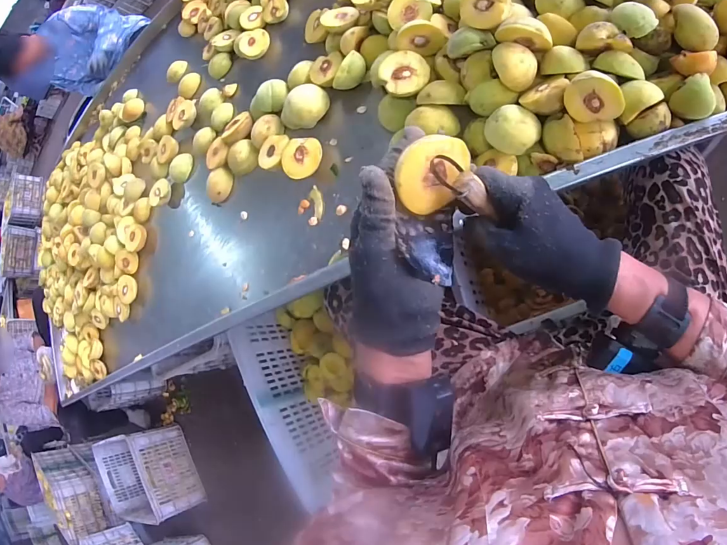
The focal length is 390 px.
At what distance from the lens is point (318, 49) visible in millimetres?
594

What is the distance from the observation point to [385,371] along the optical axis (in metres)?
0.315

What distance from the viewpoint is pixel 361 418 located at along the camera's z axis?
1.039 feet

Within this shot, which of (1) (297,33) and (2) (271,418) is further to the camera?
(2) (271,418)

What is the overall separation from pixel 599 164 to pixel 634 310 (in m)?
0.194

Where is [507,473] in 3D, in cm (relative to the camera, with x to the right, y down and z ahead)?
(7.5, 11.0, 18.1)

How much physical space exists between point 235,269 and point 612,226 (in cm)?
66.5

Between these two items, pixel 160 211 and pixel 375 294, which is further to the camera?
pixel 160 211

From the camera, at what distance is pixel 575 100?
329 mm

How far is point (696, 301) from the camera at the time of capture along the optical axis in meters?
0.211

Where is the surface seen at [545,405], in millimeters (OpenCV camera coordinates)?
(122, 91, 234)

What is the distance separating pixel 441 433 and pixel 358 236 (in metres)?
0.169

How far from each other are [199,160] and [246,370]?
1.477ft

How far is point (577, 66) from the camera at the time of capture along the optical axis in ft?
1.104

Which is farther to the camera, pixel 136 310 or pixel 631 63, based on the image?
pixel 136 310

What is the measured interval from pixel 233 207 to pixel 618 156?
601 millimetres

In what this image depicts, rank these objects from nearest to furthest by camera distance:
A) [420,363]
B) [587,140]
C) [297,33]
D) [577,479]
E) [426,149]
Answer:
[577,479], [426,149], [420,363], [587,140], [297,33]

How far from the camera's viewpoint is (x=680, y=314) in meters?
0.210

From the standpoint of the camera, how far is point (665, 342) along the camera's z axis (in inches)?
8.74

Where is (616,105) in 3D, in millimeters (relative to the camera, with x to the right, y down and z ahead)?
(246, -174, 306)

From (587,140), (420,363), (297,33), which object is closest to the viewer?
(420,363)

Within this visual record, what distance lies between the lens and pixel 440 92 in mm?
430

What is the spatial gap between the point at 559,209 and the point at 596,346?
12.0 centimetres
